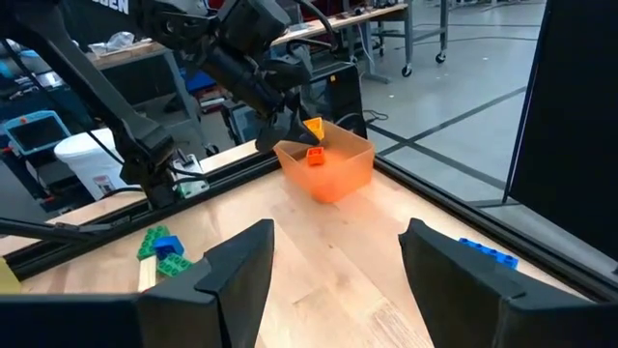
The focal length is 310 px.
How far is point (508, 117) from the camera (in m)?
2.392
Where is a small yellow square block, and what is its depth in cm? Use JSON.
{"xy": [314, 125], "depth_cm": 52.5}
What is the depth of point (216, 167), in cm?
69.9
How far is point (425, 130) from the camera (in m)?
2.499
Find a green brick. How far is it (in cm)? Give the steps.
Location: (159, 231)
Edges: (138, 258), (164, 225)
Apparent span = √((164 − 138)² + (258 − 225)²) = 42 px
Actual span ≈ 6.6 cm
Distance = focal length × actual span / apparent span = 310 × 6.6 / 42 = 48.7 cm
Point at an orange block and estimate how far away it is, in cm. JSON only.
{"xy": [316, 159], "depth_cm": 63.3}
